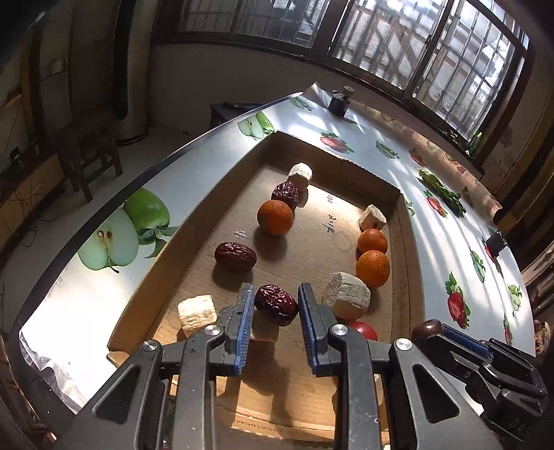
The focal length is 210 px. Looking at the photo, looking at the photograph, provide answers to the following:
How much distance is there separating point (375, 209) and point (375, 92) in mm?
1150

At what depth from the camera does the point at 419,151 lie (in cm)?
55.6

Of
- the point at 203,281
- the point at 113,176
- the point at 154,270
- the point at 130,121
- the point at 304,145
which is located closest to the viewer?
the point at 154,270

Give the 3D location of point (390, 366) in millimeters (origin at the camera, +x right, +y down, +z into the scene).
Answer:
(42, 49, 59)

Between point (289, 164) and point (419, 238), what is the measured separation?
224 millimetres

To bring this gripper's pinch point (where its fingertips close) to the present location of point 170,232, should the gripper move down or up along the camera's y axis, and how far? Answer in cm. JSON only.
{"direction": "up", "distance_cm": 3.6}

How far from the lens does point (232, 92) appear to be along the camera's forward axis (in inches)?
47.32

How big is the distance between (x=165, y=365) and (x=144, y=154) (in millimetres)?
1710

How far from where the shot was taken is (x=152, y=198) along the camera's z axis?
16.7cm

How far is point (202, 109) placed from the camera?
1355mm

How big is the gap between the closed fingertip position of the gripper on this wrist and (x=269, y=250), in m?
0.060

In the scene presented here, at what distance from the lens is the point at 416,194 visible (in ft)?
1.204

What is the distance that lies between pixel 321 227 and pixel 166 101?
1838 mm

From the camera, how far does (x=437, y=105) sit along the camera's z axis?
89.0 cm

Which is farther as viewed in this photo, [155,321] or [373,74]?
[373,74]

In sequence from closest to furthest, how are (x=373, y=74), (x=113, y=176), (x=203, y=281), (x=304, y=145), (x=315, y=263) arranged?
(x=203, y=281), (x=315, y=263), (x=304, y=145), (x=373, y=74), (x=113, y=176)

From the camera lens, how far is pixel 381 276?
0.169 m

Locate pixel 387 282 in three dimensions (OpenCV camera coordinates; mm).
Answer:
(119, 52, 201)

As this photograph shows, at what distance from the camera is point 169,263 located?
5.14 inches

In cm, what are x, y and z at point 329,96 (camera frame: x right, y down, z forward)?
(17.5, -45.3, 58.1)

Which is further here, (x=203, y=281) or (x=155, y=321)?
(x=203, y=281)

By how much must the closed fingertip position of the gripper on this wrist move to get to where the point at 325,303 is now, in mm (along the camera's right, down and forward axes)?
(39, 20, 27)

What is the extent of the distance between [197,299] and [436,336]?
151mm

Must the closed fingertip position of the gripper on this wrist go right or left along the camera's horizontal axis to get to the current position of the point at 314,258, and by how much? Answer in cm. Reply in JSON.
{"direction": "right", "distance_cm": 3.5}

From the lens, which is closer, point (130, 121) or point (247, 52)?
point (247, 52)

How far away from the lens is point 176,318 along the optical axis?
13.0 centimetres

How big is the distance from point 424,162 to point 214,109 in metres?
1.051
